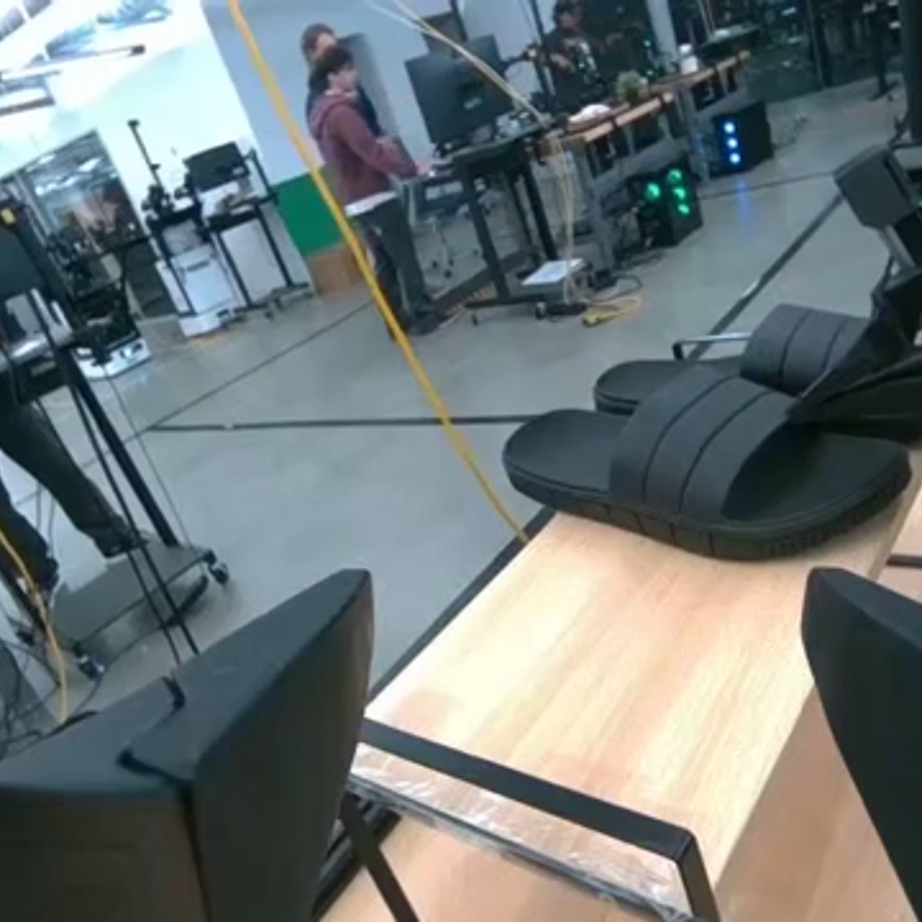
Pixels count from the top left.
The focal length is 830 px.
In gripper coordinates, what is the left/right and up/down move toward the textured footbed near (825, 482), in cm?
right 13.9 centimeters, then down 9.0 centimeters

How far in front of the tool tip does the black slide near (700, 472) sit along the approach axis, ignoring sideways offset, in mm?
299 millimeters

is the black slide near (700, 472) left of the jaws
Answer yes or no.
no

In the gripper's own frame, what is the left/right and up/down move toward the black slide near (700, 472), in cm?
right 8.0 centimeters, then down 9.0 centimeters

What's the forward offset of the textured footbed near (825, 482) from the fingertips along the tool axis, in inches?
11.2 inches

